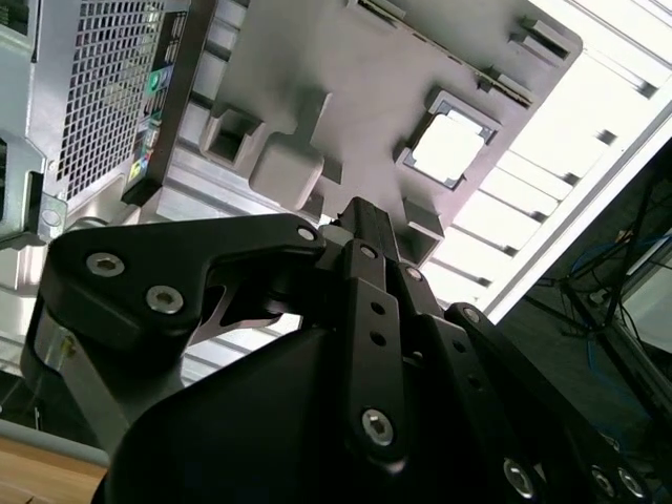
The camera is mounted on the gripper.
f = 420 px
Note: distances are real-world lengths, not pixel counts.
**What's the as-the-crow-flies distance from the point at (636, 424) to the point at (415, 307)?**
Approx. 87.2 inches

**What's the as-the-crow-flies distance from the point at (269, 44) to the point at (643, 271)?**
Approx. 52.5 inches

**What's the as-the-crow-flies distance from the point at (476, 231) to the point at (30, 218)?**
Approx. 12.8 inches

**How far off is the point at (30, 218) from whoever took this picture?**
Approx. 8.1 inches

